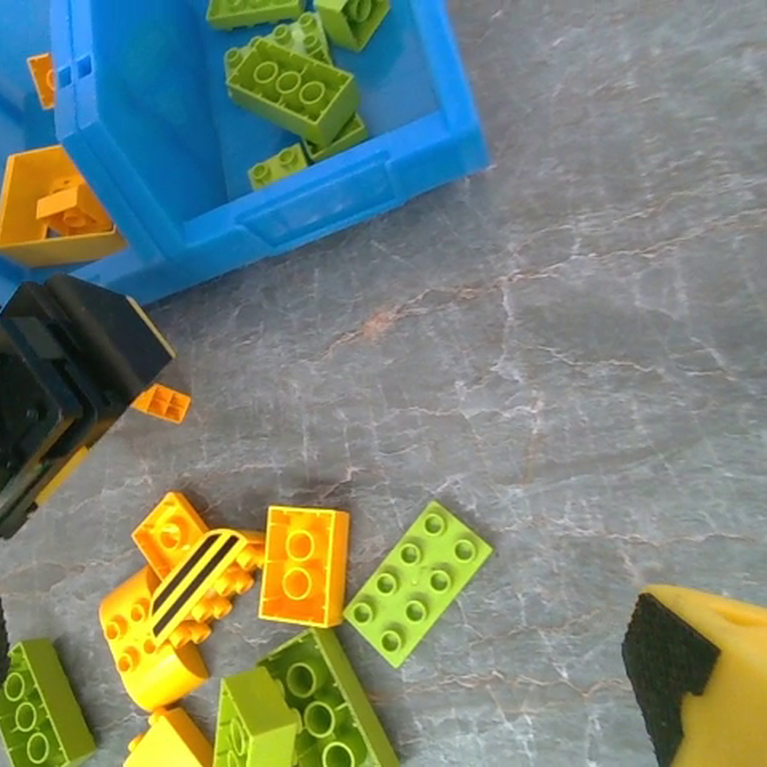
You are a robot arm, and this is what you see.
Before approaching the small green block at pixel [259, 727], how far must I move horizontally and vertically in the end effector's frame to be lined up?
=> The alignment correction needed for the small green block at pixel [259, 727] in the gripper's frame is 2.0 centimeters left and 14.1 centimeters down.
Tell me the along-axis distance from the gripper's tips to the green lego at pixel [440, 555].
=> Ignoring sideways offset, the green lego at pixel [440, 555] is ahead of the fingertips along the approach axis by 13.2 centimeters.
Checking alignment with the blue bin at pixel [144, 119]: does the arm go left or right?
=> Horizontally, the blue bin at pixel [144, 119] is offset from the gripper to the left.
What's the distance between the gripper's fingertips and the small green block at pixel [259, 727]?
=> From the fingertips, the distance to the small green block at pixel [259, 727] comes to 16.3 centimeters.
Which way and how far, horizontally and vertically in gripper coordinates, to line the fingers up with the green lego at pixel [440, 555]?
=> The alignment correction needed for the green lego at pixel [440, 555] in the gripper's own frame is 5.2 centimeters right and 10.7 centimeters down.
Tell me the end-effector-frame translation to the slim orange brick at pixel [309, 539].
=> Using the gripper's own axes, the move from the fingertips to the slim orange brick at pixel [309, 539] is 0.2 centimeters left, 11.2 centimeters down and 14.8 centimeters forward.
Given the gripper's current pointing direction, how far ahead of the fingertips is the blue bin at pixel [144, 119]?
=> Counting only the direction the gripper points, the blue bin at pixel [144, 119] is ahead of the jaw tips by 24.7 centimeters.
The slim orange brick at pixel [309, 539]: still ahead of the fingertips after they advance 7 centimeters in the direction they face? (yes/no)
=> Yes.
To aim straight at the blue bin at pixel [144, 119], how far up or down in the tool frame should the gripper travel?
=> The gripper's vertical error to the blue bin at pixel [144, 119], expressed in its own frame, is 5.4 centimeters up.
